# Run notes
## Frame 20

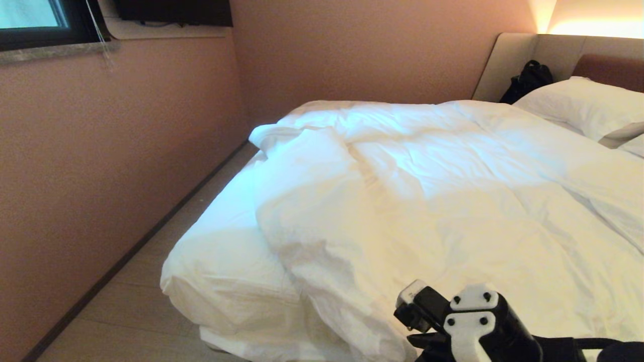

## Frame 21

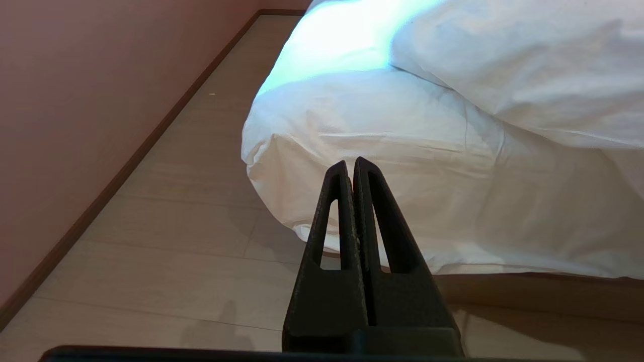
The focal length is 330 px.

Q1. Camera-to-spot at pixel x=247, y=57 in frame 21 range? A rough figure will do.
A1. 1731 millimeters.

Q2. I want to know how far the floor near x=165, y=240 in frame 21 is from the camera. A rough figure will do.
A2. 1020 millimeters.

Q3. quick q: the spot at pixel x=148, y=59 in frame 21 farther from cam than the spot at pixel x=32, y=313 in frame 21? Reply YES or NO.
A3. YES.

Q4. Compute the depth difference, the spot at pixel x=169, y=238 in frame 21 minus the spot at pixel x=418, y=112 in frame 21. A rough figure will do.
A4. 505 millimeters.

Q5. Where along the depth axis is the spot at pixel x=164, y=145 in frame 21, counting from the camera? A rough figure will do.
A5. 1316 millimeters.

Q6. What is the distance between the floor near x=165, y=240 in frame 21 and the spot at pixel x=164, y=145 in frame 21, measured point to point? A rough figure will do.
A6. 472 millimeters.

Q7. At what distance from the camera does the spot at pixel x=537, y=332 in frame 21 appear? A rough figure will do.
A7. 820 millimeters.

